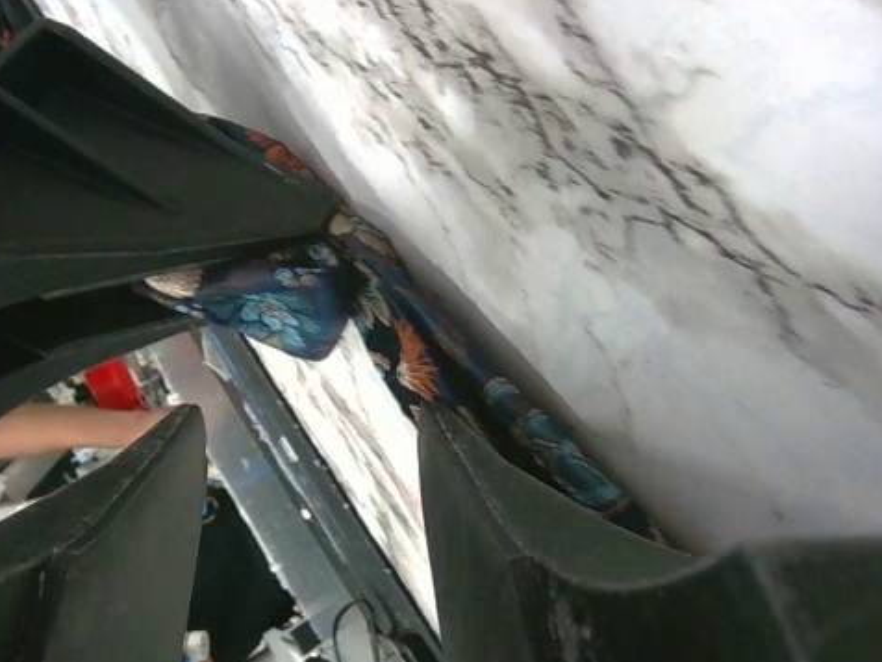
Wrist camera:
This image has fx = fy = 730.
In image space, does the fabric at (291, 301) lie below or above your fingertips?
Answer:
above
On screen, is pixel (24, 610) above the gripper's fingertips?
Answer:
no
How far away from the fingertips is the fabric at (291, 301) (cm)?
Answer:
3.1 cm
